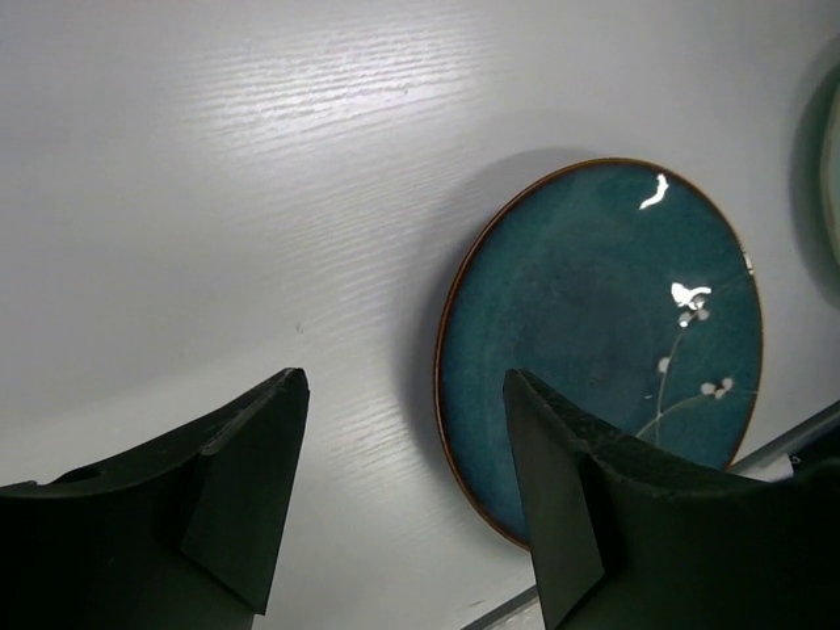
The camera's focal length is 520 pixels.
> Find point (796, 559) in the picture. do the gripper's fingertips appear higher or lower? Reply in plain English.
The gripper's fingertips are higher in the picture.
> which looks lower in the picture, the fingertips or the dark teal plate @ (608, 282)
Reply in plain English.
The fingertips are lower in the picture.
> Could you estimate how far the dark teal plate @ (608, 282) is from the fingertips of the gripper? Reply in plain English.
The distance from the fingertips to the dark teal plate @ (608, 282) is 180 mm.
